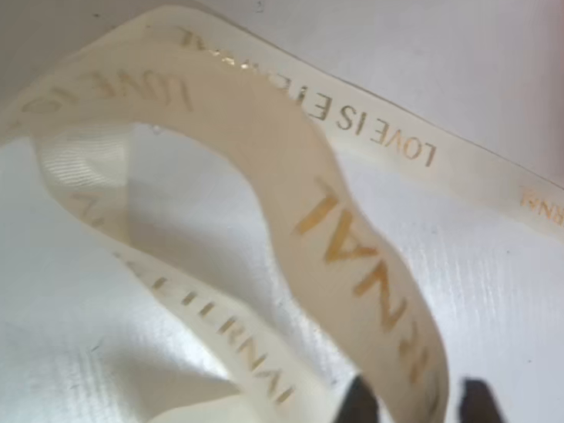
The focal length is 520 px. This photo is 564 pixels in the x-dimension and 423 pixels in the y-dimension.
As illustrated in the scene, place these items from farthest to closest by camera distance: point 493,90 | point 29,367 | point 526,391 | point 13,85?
point 526,391
point 493,90
point 29,367
point 13,85

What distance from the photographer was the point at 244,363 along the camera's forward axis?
0.215 metres

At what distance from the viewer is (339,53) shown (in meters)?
0.198

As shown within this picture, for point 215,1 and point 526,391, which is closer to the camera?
point 215,1

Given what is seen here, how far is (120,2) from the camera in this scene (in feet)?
0.580

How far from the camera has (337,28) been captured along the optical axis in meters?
0.195

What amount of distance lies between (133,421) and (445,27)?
7.09 inches

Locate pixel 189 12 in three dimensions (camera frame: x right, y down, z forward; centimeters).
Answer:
(-3.0, -6.4, 18.2)

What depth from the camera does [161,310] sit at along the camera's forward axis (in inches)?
8.01

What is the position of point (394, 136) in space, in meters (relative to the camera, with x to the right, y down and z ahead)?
(0.047, -0.029, 0.210)

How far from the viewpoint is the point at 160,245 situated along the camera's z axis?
7.78 inches

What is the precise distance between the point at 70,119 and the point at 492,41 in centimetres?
16.6

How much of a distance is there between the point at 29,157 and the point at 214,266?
6.6cm

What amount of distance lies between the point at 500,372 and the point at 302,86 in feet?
0.550

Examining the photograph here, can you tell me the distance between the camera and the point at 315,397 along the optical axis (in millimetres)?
225

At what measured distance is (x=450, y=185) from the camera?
8.80 inches

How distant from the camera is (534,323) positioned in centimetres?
25.5

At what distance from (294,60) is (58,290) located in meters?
0.102

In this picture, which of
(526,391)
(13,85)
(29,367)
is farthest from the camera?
(526,391)

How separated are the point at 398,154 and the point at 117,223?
0.105 metres

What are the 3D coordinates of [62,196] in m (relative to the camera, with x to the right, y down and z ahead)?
(-0.065, -0.007, 0.187)

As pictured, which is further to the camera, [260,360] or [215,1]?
[260,360]

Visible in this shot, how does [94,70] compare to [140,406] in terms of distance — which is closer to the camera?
[94,70]
